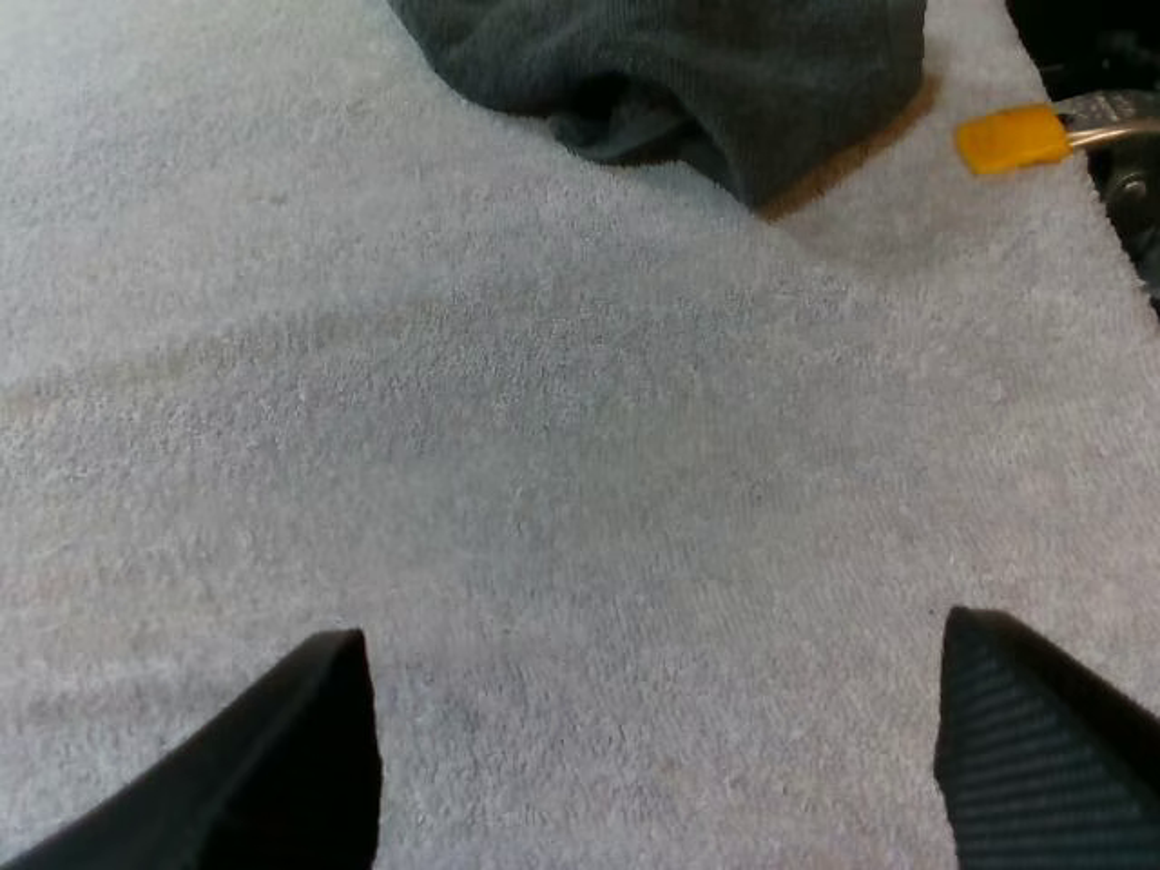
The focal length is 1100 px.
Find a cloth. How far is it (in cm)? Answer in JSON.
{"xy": [747, 89], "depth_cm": 38.1}
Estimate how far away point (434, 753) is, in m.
0.293
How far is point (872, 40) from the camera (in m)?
0.390
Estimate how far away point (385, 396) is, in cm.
37.5
